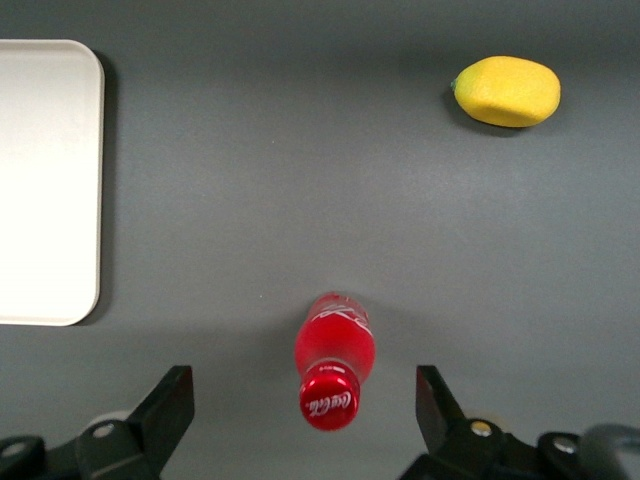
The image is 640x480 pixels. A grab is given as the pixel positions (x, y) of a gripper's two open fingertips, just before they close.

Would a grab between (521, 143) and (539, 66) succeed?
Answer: Yes

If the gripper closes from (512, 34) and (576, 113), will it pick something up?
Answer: No

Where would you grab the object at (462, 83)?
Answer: [[489, 139], [508, 53]]

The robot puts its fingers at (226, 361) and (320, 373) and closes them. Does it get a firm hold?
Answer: No

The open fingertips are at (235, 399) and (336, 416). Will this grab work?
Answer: No

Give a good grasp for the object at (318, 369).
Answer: [[283, 373], [378, 380]]

